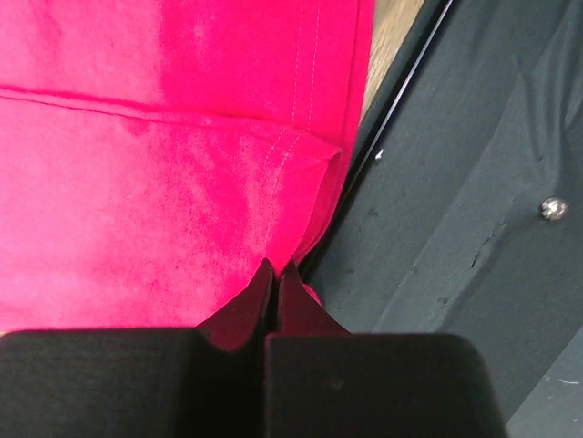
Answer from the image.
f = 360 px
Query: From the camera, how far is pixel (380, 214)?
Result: around 15.3cm
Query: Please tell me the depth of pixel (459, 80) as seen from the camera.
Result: around 13.9cm
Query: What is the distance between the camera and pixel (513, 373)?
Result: around 17.0cm
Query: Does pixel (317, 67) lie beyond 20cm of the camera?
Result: no
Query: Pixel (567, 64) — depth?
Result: around 13.6cm
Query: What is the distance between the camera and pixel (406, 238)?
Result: around 15.5cm
